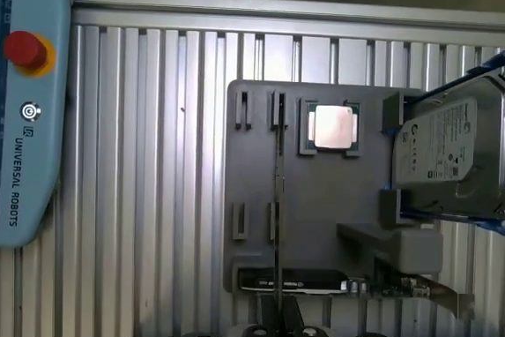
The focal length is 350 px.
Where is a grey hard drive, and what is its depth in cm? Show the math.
Position in the image: (453, 152)
Edges: (460, 85), (460, 216)
Apparent size = 216 − 85 = 131 px
True size ≈ 9.8 cm
Distance = focal length × true size / apparent size = 350 × 9.8 / 131 = 26.2 cm
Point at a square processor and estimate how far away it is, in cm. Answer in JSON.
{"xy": [330, 127], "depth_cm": 34.4}
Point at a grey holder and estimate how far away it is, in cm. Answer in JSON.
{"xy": [259, 161], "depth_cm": 35.4}
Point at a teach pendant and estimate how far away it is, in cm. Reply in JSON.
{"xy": [13, 115], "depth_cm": 30.6}
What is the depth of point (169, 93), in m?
0.356
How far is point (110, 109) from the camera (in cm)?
35.2
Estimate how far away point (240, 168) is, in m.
0.353
